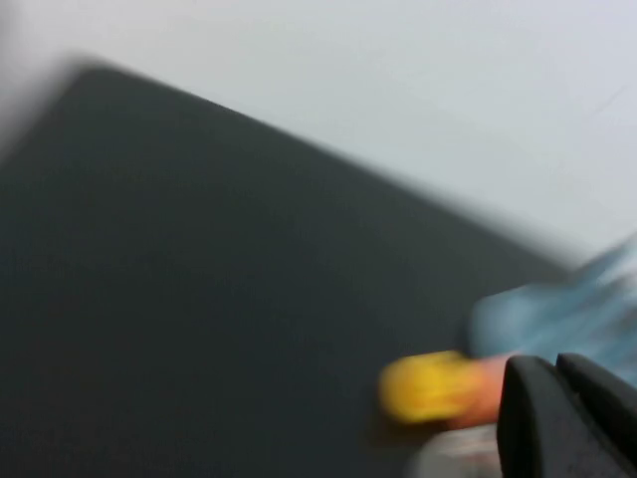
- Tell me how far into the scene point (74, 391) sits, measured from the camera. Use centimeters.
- 32.9cm.
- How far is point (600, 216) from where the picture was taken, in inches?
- I'd estimate 29.9in.
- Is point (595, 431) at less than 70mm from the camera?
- No
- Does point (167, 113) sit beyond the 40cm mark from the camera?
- Yes
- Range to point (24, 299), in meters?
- The camera is 0.361m from point (24, 299).
